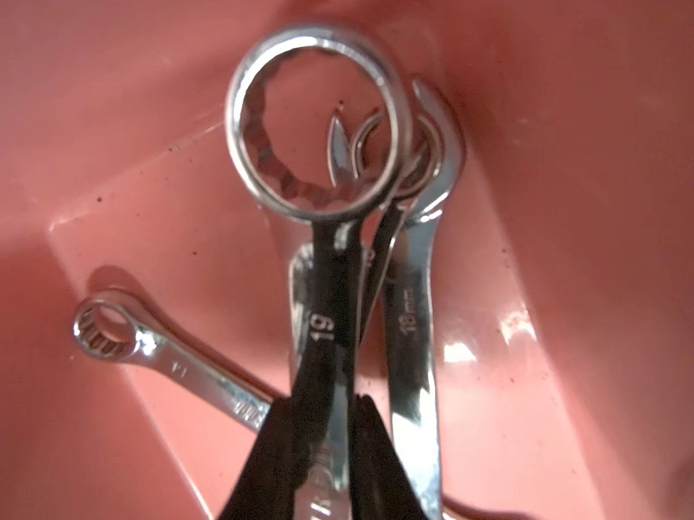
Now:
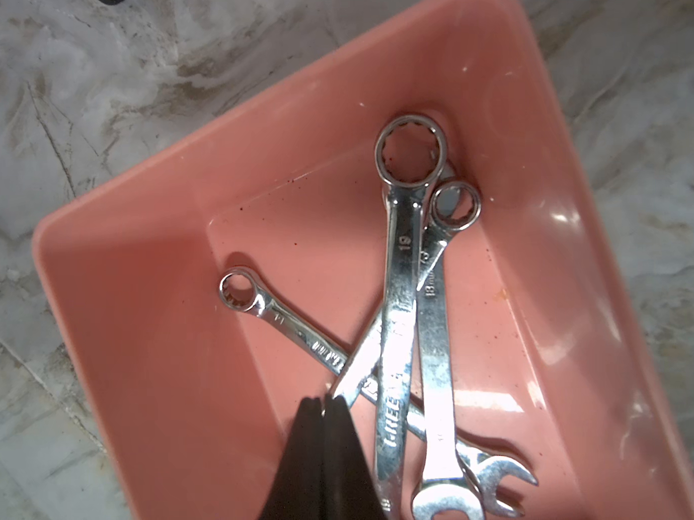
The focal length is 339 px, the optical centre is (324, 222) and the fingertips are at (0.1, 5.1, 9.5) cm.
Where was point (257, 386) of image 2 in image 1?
[168, 465]
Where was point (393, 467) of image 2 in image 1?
out of view
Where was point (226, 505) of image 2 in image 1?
out of view
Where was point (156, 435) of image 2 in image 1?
out of view
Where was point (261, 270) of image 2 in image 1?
[146, 292]
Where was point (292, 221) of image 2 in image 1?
[183, 213]
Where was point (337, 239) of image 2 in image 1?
[258, 239]
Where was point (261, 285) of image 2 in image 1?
[146, 319]
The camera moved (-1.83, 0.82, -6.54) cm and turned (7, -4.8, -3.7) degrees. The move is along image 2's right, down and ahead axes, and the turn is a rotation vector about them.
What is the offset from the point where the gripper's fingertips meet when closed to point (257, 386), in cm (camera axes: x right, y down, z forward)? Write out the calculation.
In image 1: (168, 465)
Lens distortion: small
Corrected for the turn = (168, 465) rotated by (-7, 4.8, 3.7) degrees = (170, 512)
Disparity in y = 512 - 386 = 126 px
Pixels from centre = 512 - 222 = 290 px
Depth = (focal length * move down - pixels from centre * move ahead) / disparity = (339 * 0.82 - 290 * (-6.54)) / 126 = (277.98 - (-1896.6)) / 126 = 2174.58 / 126 = 17.3 cm
Right of the camera ≈ -3.4 cm
Down from the camera ≈ 7.8 cm
Offset = (right, down, depth) - fingertips = (-3.4, 7.8, 17.3) - (0.1, 5.1, 9.5) = (-3.5, 2.7, 7.8) cm
Between the fingers? no
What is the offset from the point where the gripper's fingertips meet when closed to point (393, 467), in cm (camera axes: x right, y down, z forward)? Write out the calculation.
In image 1: out of view, so can't triangulate
Depth ≈ 16.3 cm
Right of the camera ≈ 3.3 cm
Down from the camera ≈ 11.0 cm
Offset = (right, down, depth) - fingertips = (3.3, 11.0, 16.3) - (0.1, 5.1, 9.5) = (3.2, 5.9, 6.8) cm
Between the fingers? no
